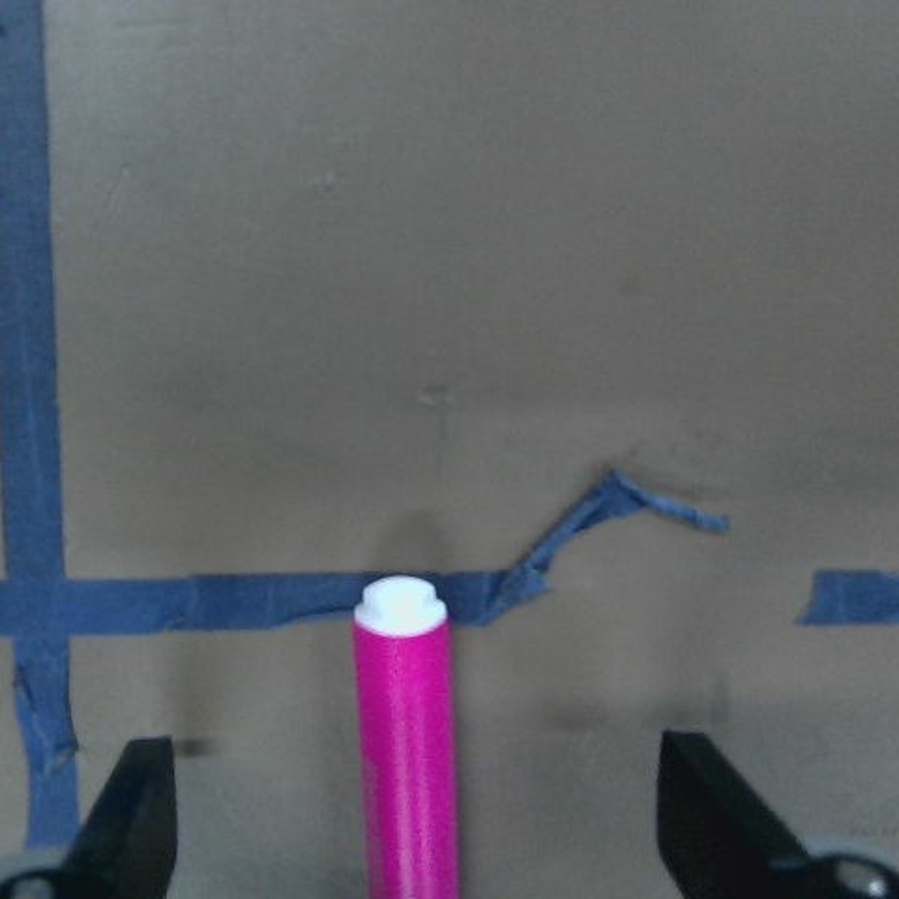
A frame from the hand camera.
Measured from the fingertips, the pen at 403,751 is 2.0 centimetres away.
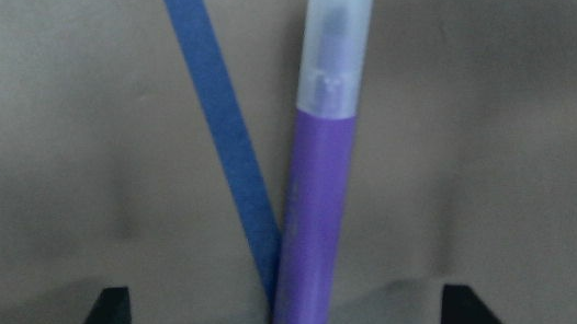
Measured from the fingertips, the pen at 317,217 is 3.6 centimetres away.
